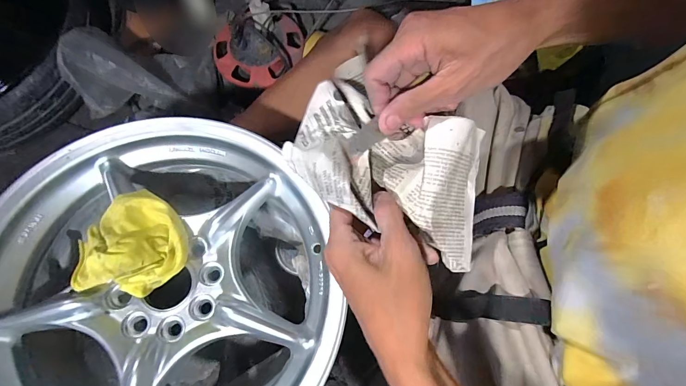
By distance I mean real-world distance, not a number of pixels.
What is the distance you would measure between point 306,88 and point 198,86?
0.325m

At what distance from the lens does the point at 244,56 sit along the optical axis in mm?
732

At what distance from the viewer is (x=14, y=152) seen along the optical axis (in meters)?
0.749

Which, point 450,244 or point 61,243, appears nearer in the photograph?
point 450,244

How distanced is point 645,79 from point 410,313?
10.00 inches

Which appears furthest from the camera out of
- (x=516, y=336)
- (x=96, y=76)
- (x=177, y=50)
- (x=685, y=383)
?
(x=177, y=50)

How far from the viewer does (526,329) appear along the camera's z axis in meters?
0.332

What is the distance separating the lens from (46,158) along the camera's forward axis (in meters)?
0.401

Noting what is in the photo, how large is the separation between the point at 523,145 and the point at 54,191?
56.3 cm

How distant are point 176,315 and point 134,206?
13.3 cm

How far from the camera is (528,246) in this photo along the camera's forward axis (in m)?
0.337

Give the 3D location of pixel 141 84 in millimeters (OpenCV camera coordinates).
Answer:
(-388, -210, 659)

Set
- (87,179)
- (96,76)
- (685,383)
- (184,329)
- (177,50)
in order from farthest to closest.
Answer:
(177,50) > (96,76) > (87,179) > (184,329) > (685,383)

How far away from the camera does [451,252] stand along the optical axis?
299mm

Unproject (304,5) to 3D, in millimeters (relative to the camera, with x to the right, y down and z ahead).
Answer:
(-95, -462, 840)

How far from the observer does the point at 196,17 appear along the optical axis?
816 millimetres

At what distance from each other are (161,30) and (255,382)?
785 millimetres

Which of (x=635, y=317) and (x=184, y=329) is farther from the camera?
(x=184, y=329)

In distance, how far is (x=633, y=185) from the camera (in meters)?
0.202

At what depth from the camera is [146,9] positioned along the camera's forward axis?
0.753m

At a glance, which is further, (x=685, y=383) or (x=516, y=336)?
(x=516, y=336)

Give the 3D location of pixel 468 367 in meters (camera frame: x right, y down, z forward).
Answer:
(0.129, 0.181, 0.353)

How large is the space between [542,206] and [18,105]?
0.968 metres
